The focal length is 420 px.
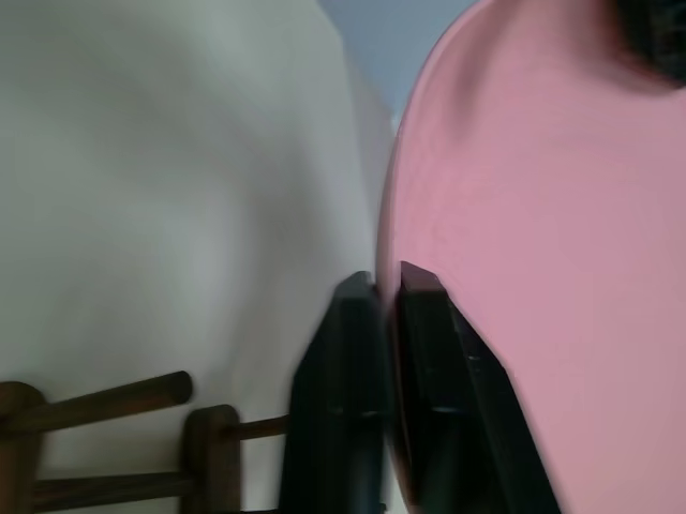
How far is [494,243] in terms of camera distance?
4.97 inches

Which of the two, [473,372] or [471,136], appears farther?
[471,136]

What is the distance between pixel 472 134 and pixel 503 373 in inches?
3.16

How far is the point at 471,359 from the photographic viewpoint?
67mm

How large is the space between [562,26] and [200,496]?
0.768 ft

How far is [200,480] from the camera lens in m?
0.193

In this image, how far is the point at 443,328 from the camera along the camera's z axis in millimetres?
70

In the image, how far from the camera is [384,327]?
72 mm

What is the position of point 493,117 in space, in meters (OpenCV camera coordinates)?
(0.048, -0.042, 0.127)

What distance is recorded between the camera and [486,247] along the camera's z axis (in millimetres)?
125

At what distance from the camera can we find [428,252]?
0.378 ft

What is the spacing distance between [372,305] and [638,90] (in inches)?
5.74

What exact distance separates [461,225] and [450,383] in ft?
0.223

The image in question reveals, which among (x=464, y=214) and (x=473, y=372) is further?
(x=464, y=214)

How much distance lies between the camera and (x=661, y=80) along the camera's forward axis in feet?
0.496

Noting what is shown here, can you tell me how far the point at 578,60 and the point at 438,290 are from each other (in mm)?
113

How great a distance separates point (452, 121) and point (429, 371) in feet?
0.257

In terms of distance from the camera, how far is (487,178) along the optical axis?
0.417 ft

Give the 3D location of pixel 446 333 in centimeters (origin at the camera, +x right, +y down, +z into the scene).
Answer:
(1.8, 1.3, 6.9)

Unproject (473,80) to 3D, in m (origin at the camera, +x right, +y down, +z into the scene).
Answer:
(0.038, -0.050, 0.117)
